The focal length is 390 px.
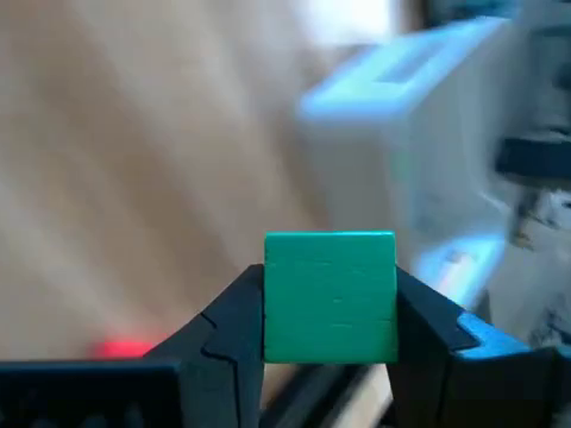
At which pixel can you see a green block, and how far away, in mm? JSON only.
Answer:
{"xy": [330, 296], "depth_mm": 88}

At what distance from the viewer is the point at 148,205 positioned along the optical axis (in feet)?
0.658

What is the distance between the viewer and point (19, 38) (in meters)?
0.149

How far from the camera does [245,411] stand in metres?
0.078

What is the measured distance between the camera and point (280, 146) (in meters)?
0.254

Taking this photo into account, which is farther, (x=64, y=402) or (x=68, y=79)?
(x=68, y=79)

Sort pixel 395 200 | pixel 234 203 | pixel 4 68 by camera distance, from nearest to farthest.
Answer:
pixel 4 68, pixel 395 200, pixel 234 203

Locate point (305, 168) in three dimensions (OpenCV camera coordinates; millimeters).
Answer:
(14, -32, 272)

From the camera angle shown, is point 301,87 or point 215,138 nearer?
point 215,138

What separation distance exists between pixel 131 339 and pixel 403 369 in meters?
0.175

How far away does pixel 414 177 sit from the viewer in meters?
0.364

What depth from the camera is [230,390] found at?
0.208 feet

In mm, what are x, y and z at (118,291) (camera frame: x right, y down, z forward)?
(-87, 41, 200)

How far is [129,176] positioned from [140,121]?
2.8 centimetres

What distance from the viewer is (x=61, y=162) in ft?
0.554

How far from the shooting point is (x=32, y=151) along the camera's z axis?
6.32 inches

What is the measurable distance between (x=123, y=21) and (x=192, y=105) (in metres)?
0.050
